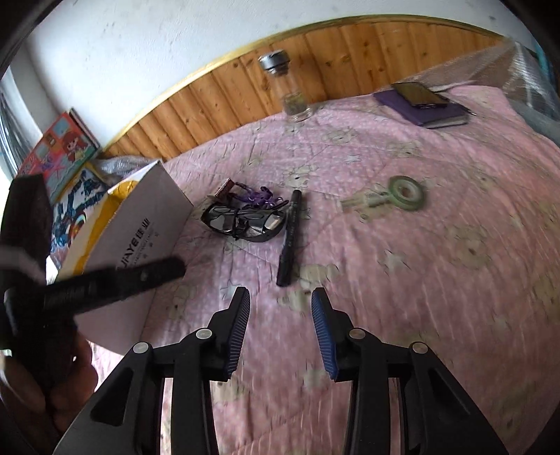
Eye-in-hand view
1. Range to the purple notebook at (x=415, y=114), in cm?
29.6
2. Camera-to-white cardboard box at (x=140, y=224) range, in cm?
27.1
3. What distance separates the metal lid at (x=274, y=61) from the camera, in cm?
35.0
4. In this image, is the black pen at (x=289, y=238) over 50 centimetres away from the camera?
No.
